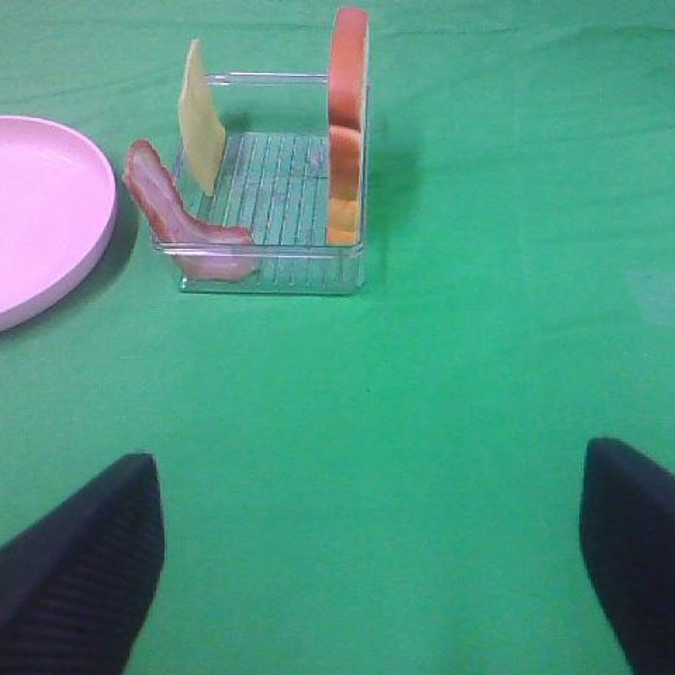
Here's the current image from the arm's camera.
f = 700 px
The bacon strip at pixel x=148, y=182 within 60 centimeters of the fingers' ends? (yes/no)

yes

